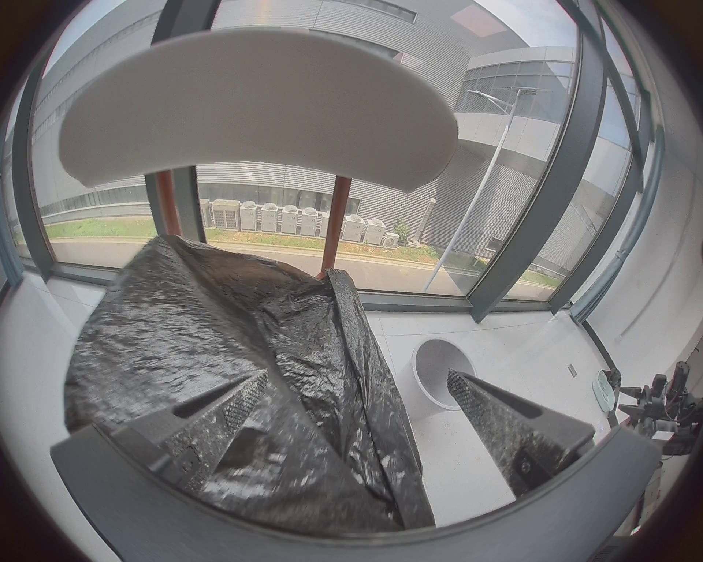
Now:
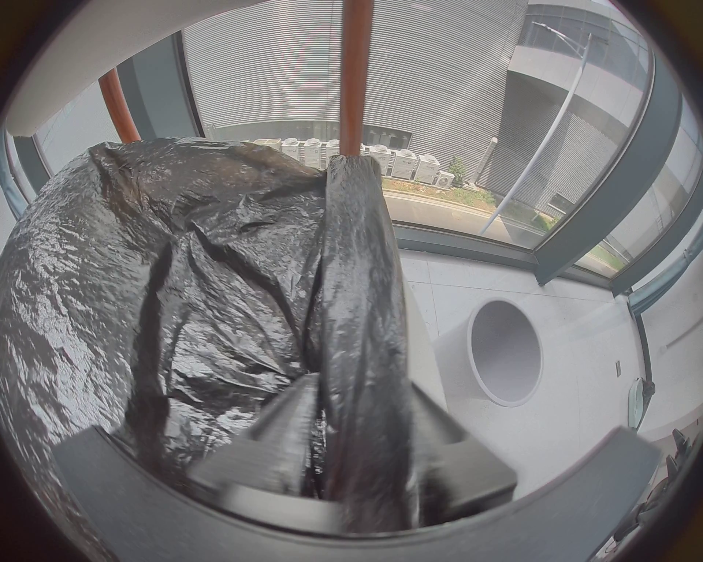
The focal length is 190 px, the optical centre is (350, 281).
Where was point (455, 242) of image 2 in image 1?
[399, 302]
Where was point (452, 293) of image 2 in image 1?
[401, 341]
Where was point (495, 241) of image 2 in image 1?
[434, 295]
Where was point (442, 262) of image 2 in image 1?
[391, 318]
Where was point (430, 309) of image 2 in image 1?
[386, 355]
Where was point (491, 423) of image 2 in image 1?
[454, 436]
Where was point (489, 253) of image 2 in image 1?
[427, 306]
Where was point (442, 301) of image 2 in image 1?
[395, 348]
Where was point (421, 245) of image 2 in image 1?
[374, 307]
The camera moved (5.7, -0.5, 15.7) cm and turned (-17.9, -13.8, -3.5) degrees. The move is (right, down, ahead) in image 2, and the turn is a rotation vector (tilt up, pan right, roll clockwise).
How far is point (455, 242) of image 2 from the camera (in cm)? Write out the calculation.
Match in image 1: (399, 302)
Lens distortion: too large to triangulate
Estimated depth ≈ 61.3 cm
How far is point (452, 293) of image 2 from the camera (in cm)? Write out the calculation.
Match in image 1: (401, 341)
Lens distortion: too large to triangulate
Estimated depth ≈ 57.5 cm
